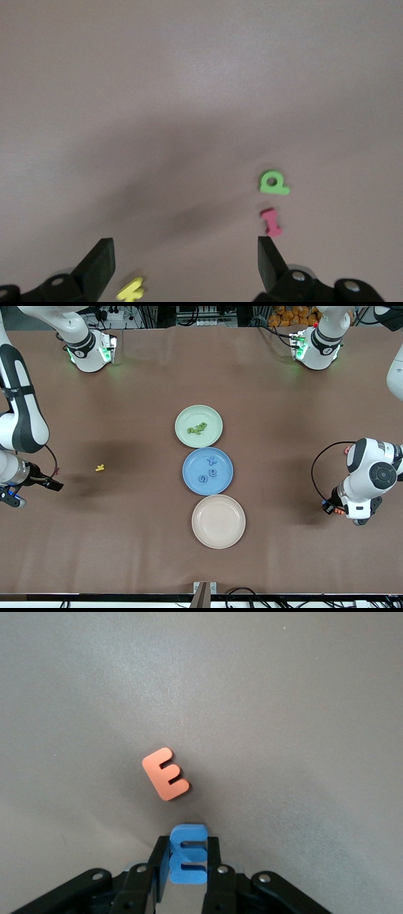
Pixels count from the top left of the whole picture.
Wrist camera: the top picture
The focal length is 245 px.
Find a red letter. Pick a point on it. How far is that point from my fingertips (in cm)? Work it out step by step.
Where the fingertips would meet: at (186, 240), depth ≈ 16.4 cm
Red letter: at (270, 221), depth ≈ 26.8 cm
Ahead = object depth - fingertip depth = 26.8 - 16.4 = 10.4 cm
Right of the fingertips ≈ 8.6 cm
Down from the fingertips ≈ 1.7 cm
Straight-line distance = √(ahead² + right² + down²) = √(10.4² + 8.6² + 1.7²) = 13.6 cm
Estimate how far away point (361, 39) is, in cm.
23.7
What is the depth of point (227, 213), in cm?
27.3
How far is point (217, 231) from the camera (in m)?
0.28
